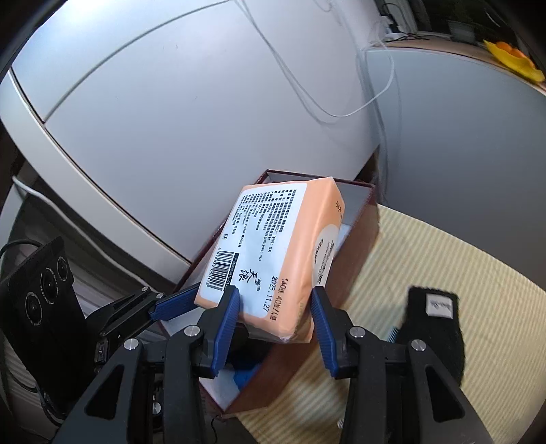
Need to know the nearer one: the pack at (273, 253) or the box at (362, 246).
the pack
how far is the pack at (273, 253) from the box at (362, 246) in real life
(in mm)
160 mm
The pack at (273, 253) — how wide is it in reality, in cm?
7.9 cm
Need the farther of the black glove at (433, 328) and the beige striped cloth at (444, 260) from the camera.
the beige striped cloth
